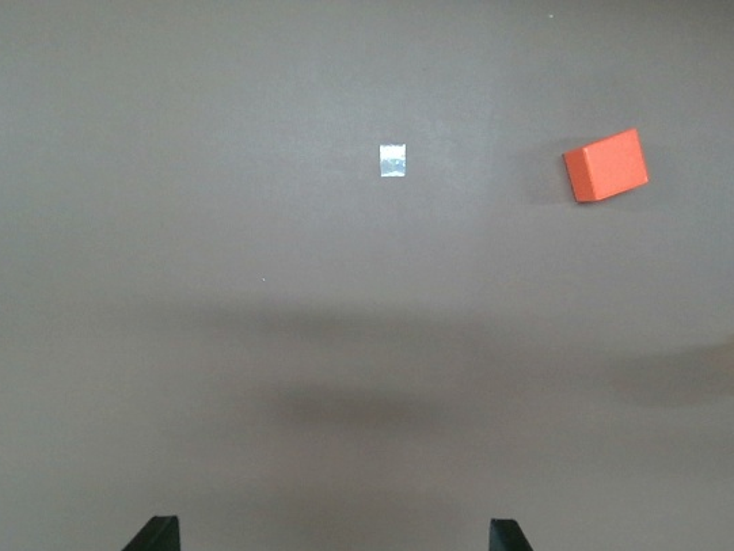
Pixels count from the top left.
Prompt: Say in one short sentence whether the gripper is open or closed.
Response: The gripper is open.

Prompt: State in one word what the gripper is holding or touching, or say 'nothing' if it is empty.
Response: Nothing

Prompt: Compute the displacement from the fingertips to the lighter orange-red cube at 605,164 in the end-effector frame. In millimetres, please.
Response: Right 218 millimeters / up 182 millimeters / forward 314 millimeters.

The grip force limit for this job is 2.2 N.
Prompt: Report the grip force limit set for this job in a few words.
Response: 2.2 N

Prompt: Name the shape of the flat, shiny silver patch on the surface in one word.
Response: Rectangle

